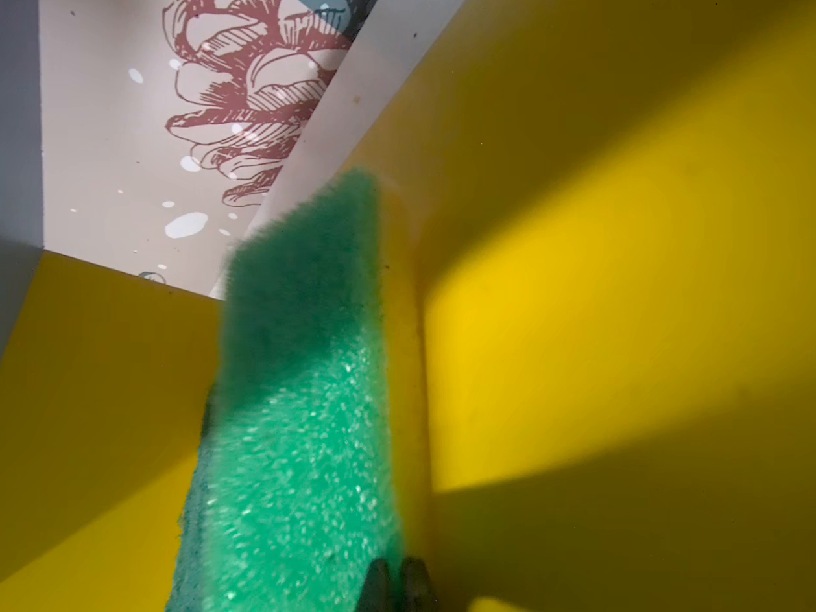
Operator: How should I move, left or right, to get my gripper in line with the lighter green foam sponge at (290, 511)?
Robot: left
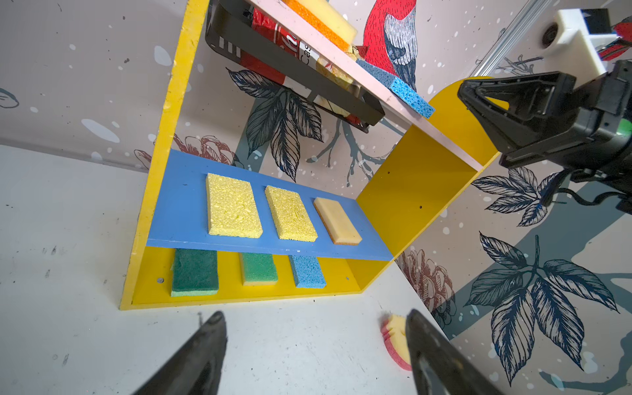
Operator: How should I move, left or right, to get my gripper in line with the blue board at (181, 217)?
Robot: left
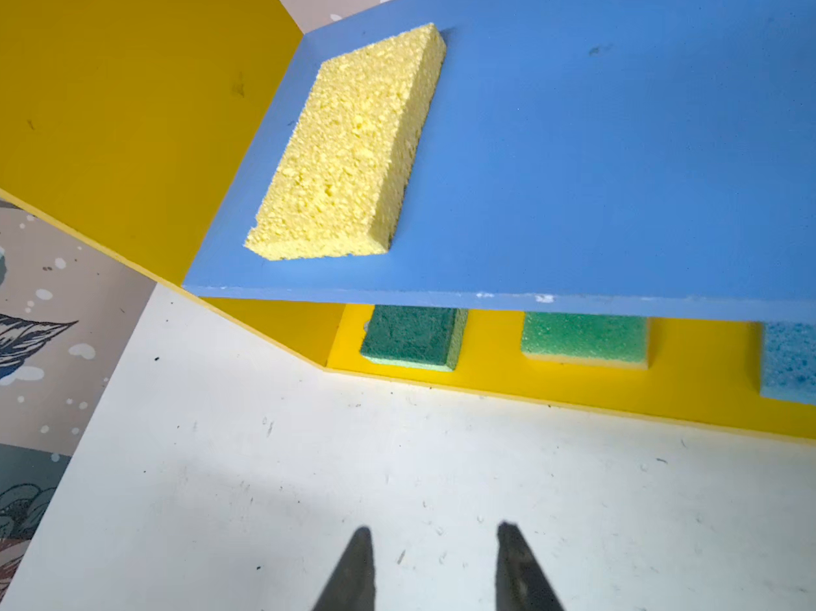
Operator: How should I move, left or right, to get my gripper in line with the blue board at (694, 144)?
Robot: right
